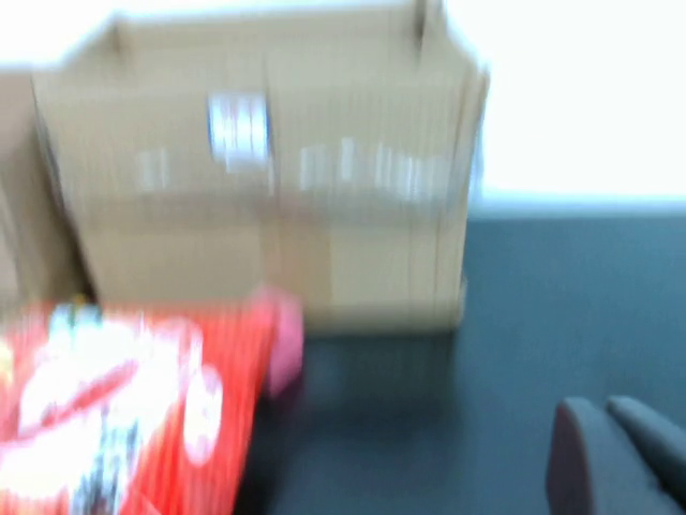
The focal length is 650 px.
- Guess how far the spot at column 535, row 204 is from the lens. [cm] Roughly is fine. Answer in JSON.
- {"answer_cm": 64}
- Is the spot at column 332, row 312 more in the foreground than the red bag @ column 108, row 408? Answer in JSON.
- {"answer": false}
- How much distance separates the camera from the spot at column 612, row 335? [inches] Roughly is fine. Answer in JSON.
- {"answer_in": 18}
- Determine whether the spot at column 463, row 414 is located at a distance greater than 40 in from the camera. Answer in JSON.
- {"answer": false}
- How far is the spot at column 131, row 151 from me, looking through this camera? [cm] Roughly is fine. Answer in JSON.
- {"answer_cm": 43}
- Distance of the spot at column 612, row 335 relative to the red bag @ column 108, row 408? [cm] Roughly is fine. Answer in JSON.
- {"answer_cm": 34}
